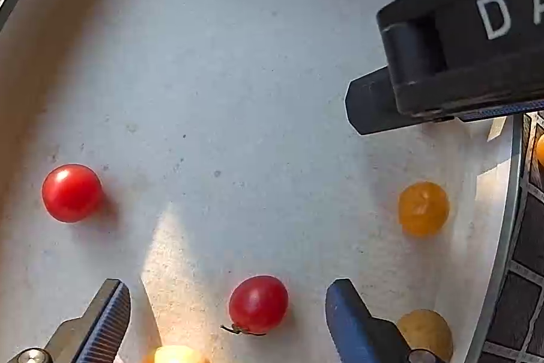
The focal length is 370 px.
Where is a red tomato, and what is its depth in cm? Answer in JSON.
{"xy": [257, 305], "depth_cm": 11.8}
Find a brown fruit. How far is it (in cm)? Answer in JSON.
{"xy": [429, 330], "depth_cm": 11.7}
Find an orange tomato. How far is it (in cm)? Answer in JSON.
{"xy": [422, 208], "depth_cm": 12.7}
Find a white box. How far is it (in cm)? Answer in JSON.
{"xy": [284, 31], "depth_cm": 14.8}
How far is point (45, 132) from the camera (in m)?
0.137
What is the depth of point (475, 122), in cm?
14.5
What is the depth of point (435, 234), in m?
0.142
